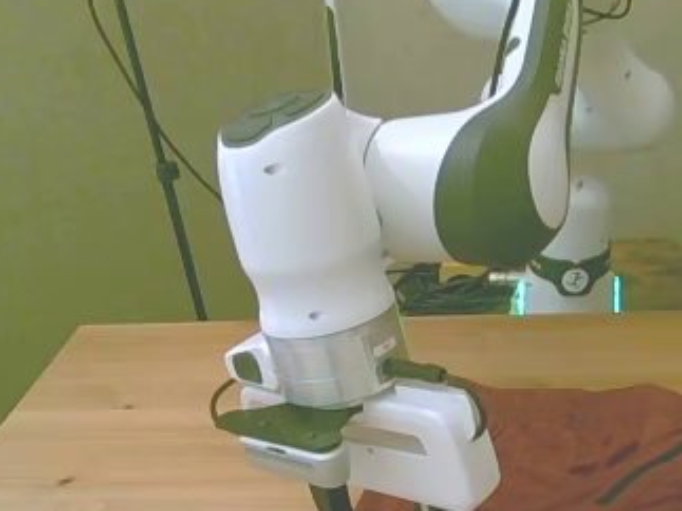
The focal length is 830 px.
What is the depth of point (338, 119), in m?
0.469
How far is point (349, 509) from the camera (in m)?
0.630
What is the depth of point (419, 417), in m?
0.497
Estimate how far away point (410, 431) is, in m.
0.508
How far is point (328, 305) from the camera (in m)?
0.487
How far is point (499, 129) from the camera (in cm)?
48.1
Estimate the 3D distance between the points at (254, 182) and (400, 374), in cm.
14.0
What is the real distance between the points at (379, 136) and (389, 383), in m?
0.158
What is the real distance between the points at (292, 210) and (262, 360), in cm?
11.6
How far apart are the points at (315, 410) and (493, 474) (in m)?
0.121
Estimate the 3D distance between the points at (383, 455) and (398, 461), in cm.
1.2
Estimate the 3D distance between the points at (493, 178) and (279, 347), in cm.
16.2
